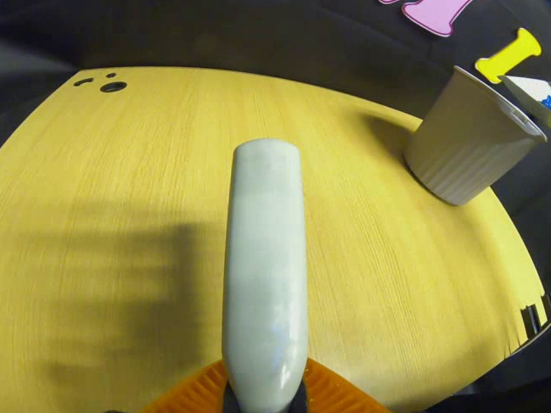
Operator: The desk at pixel [76, 265] and the broom at pixel [266, 265]: which is further from the camera? Reply in plain English.
Robot: The desk is deeper.
Operator: Based on this photo, what's the distance between the broom at pixel [266, 265] and the desk at pixel [76, 265]? Reply in plain English.
Robot: Roughly 21.4 cm in a straight line.
Operator: Camera distance of point [188, 196]? Reply in plain English.
Robot: Estimated at 30.5 cm.
Operator: Need depth of point [117, 358] from the camera. Reply in plain English.
Robot: It's roughly 16.7 cm from the lens.
Operator: Report the point-to-point distance between point [117, 358] and point [63, 298]. Reply in plain English.
Robot: Straight line: 8.4 cm.
Operator: If I'm looking through this camera, how far away is point [120, 136]? Reply in plain English.
Robot: It's about 34.3 cm away.
Operator: Let me know the depth of point [63, 298]. Reply in plain English.
Robot: About 18.3 cm.
